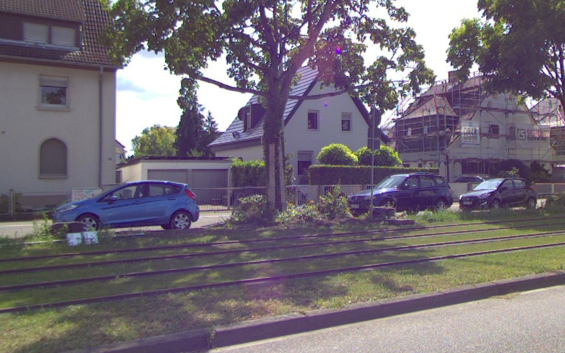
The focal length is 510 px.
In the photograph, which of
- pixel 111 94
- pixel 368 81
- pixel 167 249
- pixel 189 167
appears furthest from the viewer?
pixel 189 167

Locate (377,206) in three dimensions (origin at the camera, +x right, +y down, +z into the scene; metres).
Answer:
(3.16, 0.95, 16.80)

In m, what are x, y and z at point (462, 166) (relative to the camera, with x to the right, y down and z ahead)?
(14.24, -0.77, 39.48)

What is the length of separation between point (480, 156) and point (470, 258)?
33.2 m

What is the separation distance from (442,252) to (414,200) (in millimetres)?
7911

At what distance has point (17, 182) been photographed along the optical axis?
23111mm

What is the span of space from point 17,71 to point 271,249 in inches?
708

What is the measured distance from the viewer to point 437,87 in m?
46.9

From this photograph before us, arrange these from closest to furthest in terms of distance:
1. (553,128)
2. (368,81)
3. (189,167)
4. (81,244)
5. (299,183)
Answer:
(81,244)
(368,81)
(189,167)
(299,183)
(553,128)

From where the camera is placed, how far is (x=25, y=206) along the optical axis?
22702mm

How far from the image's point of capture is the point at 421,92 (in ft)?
155

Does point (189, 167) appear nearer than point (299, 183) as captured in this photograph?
Yes

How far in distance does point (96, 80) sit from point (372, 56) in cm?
1334

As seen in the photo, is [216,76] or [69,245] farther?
[216,76]

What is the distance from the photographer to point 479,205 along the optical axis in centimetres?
1962

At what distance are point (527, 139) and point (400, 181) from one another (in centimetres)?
2852

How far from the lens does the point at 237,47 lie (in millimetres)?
17655

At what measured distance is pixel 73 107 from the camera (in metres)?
24.1

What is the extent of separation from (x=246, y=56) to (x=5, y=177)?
12.4 meters

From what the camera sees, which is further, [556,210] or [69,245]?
[556,210]

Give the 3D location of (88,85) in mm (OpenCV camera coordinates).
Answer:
(-9055, -4131, 24405)

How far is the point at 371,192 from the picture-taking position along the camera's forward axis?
1821 cm

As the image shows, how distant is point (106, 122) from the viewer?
24.8 m
